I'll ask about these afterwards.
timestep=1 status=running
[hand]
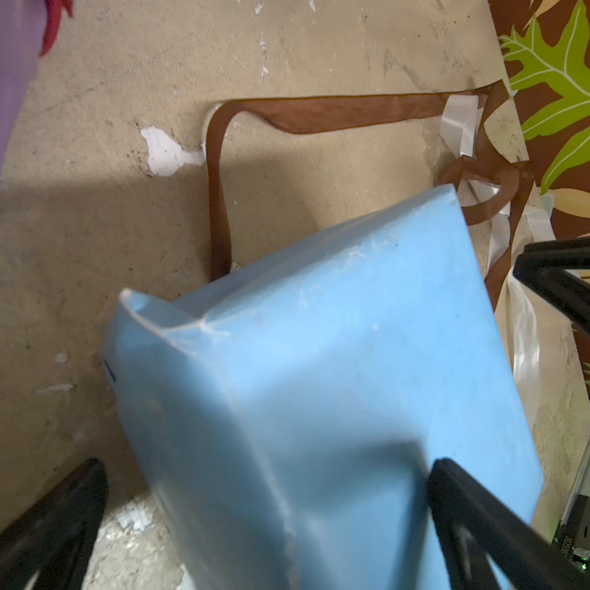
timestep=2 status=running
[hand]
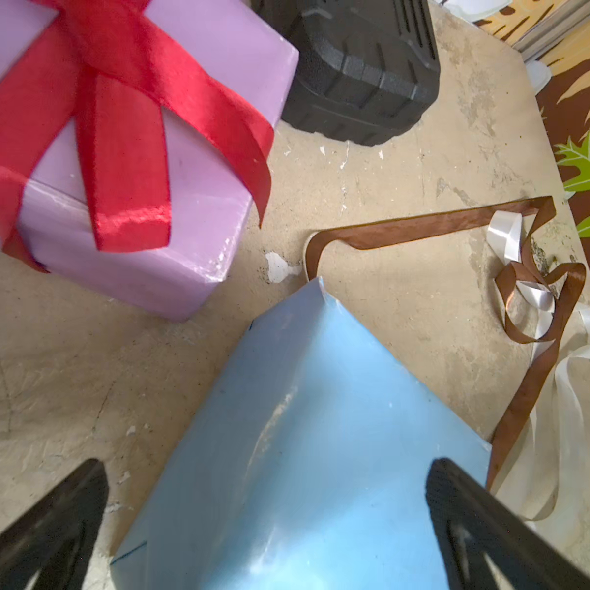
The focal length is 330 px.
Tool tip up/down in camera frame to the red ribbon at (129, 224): up
